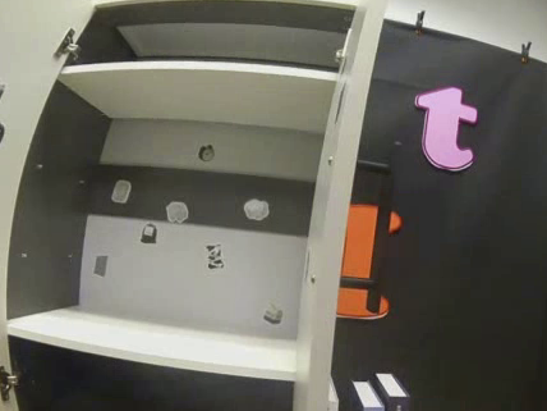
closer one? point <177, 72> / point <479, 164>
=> point <177, 72>
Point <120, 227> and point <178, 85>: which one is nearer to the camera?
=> point <178, 85>
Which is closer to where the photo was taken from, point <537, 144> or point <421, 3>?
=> point <537, 144>
